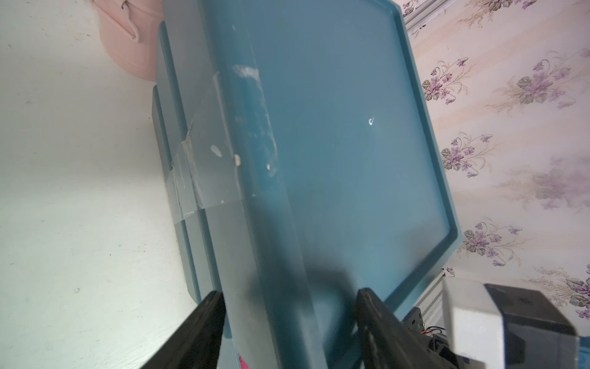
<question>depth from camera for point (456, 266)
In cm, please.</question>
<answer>65.1</answer>
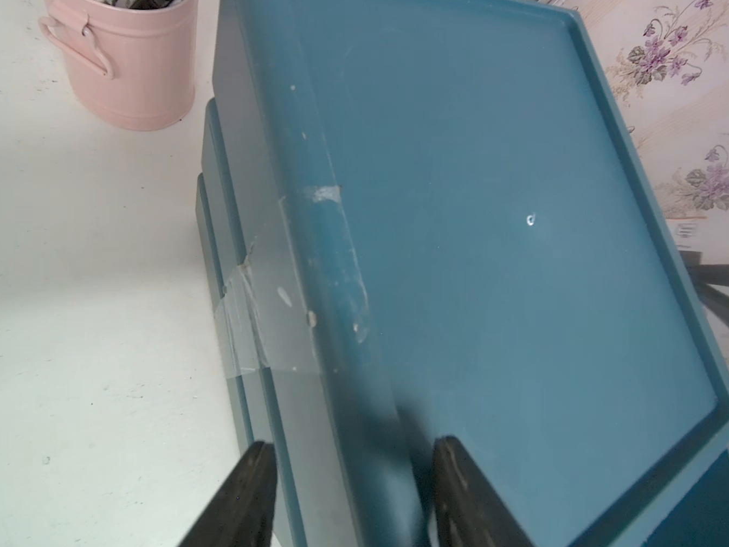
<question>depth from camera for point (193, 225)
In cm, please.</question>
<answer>29.4</answer>
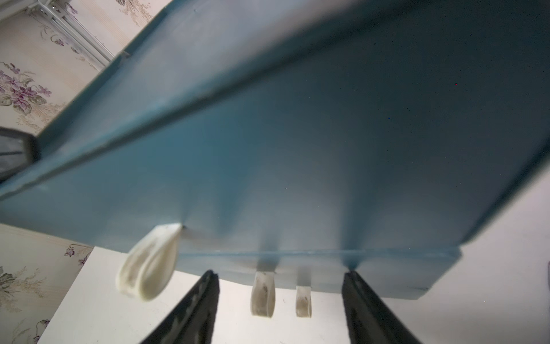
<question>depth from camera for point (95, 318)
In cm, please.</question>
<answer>33.3</answer>
